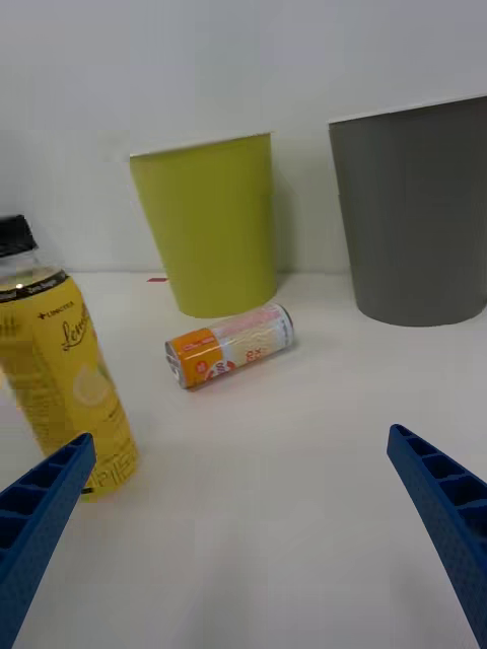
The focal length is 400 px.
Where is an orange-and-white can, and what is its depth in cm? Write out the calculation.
Location: (192, 359)
Endpoints: (171, 367), (290, 320)
Size in pixels = sqrt((290 - 171)^2 + (367 - 320)^2) = 128 px
Actual size ≈ 13.5 cm
Depth = focal length * actual size / size in pixels = 400 * 13.5 / 128 = 42.2 cm
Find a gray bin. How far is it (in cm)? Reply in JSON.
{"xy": [415, 206], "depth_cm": 39.0}
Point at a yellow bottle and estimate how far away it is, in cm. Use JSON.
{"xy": [50, 348], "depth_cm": 24.5}
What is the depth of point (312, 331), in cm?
49.0
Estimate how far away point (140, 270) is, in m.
0.848
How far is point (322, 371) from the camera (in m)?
0.407
